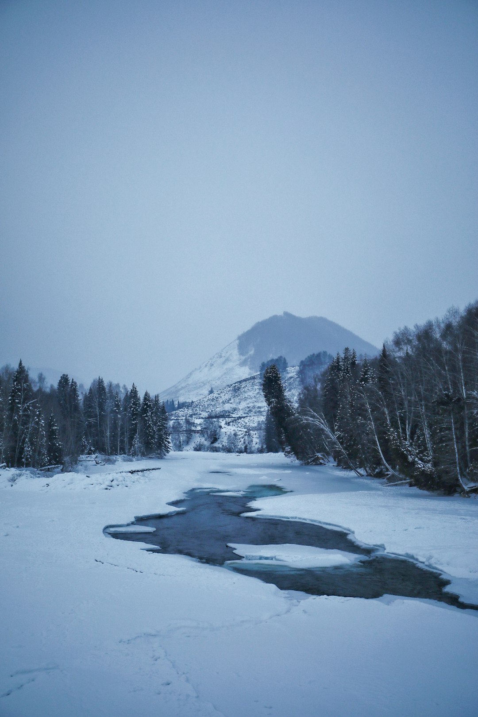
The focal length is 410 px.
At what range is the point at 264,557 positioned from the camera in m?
13.6

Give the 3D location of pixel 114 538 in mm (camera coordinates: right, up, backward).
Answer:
(-4767, -6900, -15844)

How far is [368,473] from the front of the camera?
4578cm

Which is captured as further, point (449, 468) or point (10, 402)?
point (10, 402)

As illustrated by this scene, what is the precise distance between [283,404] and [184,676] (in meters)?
61.2

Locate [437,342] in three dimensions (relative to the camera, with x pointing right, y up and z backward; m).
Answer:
(19.97, 1.62, -41.56)

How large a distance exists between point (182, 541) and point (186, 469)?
40895mm

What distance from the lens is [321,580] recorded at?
11.3 meters

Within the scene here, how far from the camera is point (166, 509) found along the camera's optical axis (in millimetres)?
24484

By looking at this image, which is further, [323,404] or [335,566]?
[323,404]

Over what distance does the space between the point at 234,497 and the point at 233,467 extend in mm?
30802

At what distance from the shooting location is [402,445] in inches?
1278

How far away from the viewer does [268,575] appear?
11.8 meters

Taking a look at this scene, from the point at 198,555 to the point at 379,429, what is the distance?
93.2ft

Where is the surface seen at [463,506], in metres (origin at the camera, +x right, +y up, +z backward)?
(12.35, -8.13, -22.81)

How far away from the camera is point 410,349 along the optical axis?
5797cm

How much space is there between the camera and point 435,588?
34.3ft

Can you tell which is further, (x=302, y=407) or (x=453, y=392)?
(x=302, y=407)

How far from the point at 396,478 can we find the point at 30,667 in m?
37.2

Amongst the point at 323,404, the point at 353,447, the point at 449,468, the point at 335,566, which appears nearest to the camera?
the point at 335,566

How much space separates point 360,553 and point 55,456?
158 feet

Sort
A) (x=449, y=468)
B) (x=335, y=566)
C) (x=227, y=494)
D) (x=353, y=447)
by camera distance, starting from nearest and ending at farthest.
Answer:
(x=335, y=566), (x=449, y=468), (x=227, y=494), (x=353, y=447)

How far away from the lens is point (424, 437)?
33688 millimetres
